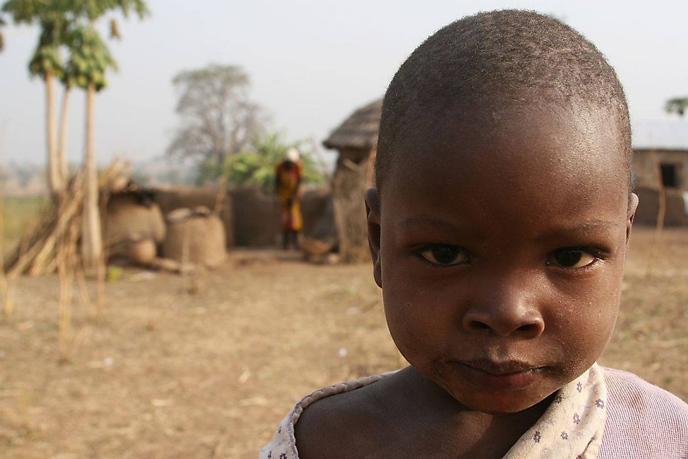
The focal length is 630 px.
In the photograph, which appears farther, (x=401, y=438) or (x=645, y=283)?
(x=645, y=283)

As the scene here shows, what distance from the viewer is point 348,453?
115 cm

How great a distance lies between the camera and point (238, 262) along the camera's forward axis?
972cm

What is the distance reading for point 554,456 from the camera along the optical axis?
3.47 ft

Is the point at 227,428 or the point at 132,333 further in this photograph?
the point at 132,333

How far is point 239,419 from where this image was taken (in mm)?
3592

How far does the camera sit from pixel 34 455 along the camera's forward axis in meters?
3.24

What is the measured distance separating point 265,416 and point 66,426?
3.71 feet

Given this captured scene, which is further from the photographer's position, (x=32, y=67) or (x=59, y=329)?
(x=32, y=67)

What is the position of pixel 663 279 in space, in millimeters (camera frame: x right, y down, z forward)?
(3617, 562, 7066)

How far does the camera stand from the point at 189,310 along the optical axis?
6480 millimetres

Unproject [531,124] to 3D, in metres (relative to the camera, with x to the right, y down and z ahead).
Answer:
(0.28, -0.16, 0.92)

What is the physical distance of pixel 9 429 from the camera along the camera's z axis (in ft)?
11.6

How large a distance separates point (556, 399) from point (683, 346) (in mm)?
3923

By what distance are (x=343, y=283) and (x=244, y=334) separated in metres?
2.49

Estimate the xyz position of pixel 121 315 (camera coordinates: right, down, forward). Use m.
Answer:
(-2.23, 0.86, 6.25)

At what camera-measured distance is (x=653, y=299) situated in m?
5.95

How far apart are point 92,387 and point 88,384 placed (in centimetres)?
7

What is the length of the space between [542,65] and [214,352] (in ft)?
14.3

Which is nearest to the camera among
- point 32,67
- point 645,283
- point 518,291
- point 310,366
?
point 518,291

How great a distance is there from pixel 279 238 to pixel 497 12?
38.6 feet

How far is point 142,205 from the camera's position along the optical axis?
407 inches

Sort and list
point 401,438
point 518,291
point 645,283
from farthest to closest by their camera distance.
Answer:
point 645,283
point 401,438
point 518,291
